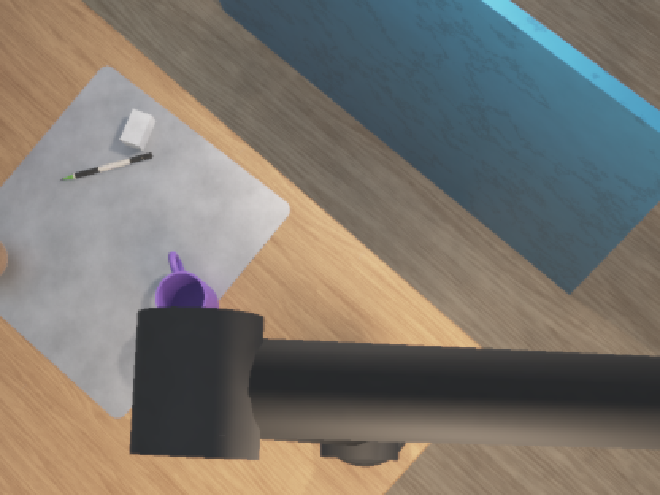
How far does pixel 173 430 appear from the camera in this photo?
2.207 ft

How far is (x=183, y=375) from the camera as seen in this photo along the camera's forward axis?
67.9 cm

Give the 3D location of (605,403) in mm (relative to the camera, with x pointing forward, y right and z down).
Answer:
(768, 195, 112)

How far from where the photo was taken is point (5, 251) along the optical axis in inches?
55.34

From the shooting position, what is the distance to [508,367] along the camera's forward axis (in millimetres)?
758

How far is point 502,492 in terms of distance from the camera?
2132 millimetres

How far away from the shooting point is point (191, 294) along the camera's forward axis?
140.3 cm

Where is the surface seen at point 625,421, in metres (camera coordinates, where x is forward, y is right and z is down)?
(0.774, 0.211, 0.125)

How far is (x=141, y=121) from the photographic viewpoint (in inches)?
56.45

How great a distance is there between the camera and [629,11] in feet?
7.556
